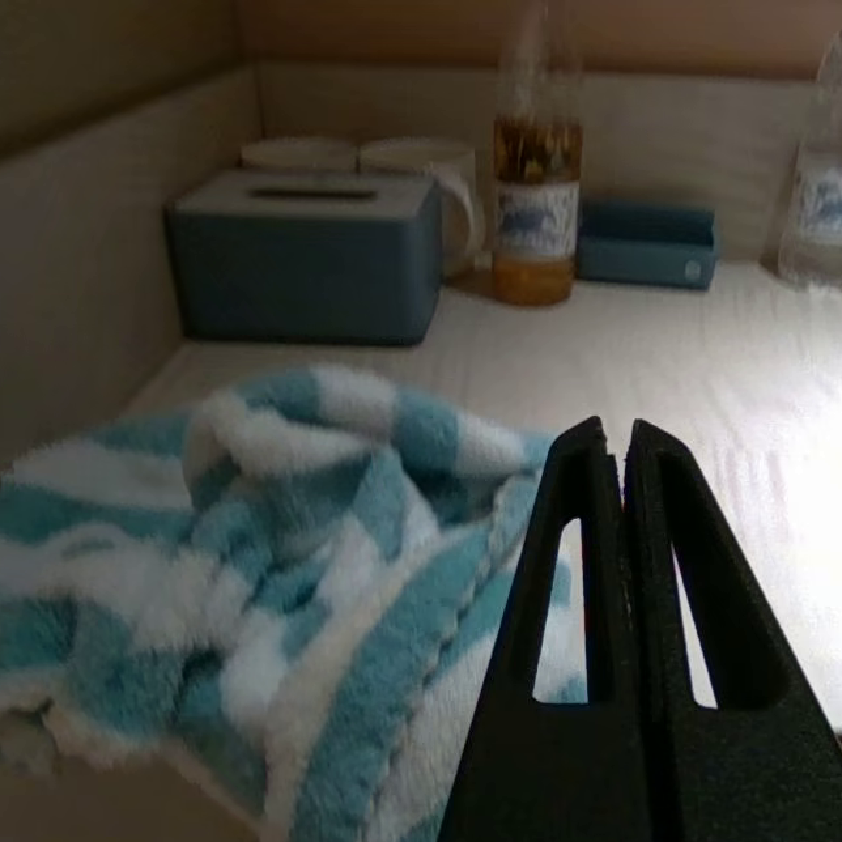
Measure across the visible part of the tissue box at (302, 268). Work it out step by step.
Physical size ≈ 12.1 cm
Opposite edges: (301, 342), (305, 175)
Size in pixels = sqrt((305 - 301)^2 + (342 - 175)^2) = 167 px
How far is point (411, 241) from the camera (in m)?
0.54
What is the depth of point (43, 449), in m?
0.41
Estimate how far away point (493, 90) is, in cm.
68.8
